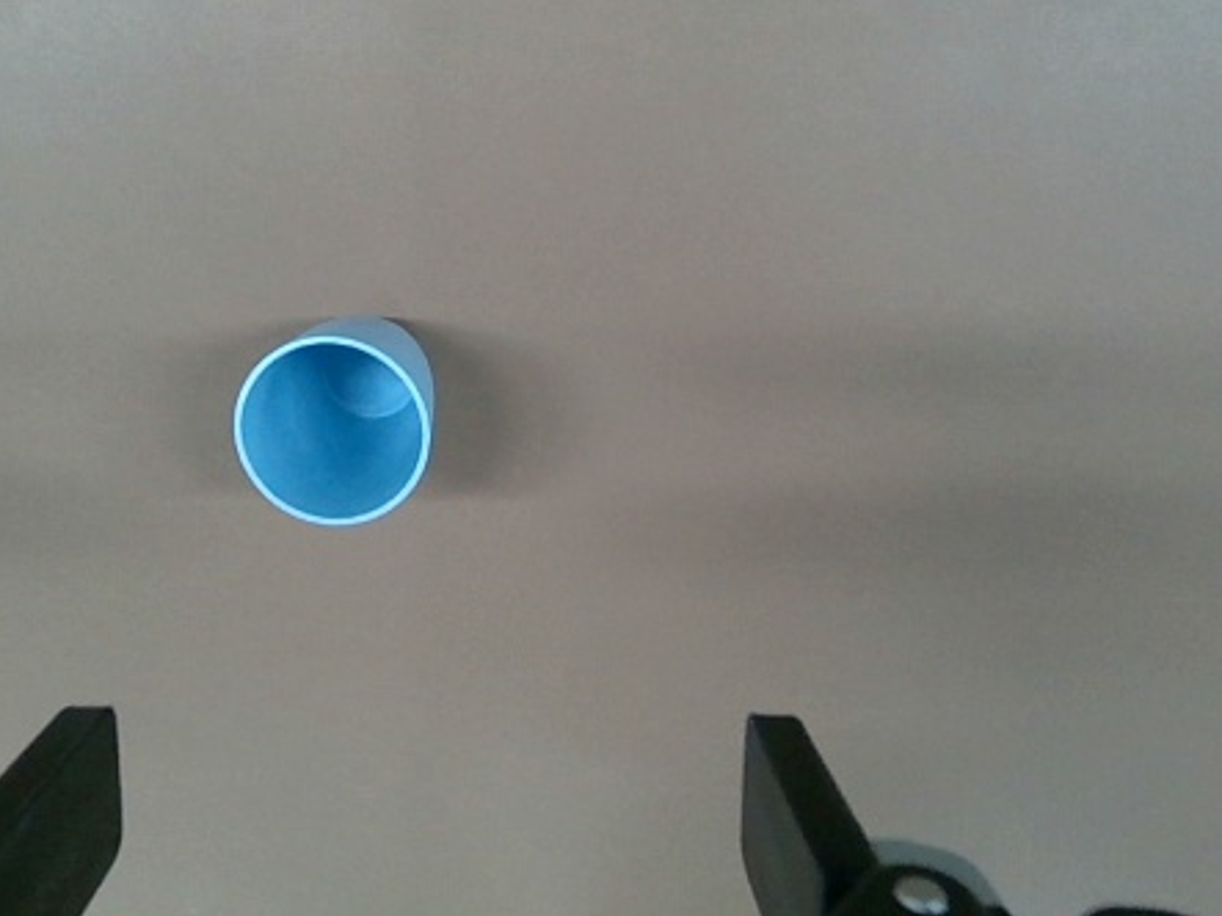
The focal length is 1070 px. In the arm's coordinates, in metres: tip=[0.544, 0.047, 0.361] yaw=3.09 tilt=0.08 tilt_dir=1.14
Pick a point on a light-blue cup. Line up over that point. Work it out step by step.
Light-blue cup: pixel (335, 406)
Going straight down, the gripper lands at: (505, 328)
Offset right in the image: about -0.083 m
Offset up in the image: about -0.037 m
Image right, in the arm's axes = (cos(yaw), sin(yaw)) = (cos(3.09), sin(3.09)) = (-0.999, 0.052)
Image up, in the arm's axes = (-sin(yaw), cos(yaw)) = (-0.052, -0.999)
Move = offset right * image right + offset up * image up = -0.083 * (-0.999, 0.052) + (-0.037) * (-0.052, -0.999) = (0.085, 0.033) m
Goal = tip + move = (0.544, 0.047) + (0.085, 0.033) = (0.629, 0.080) m
Distance to move = sqrt(0.085^2 + 0.033^2) = 0.091 m
Already lined up (within 0.02 m)? 0.091 >= 0.02, so no
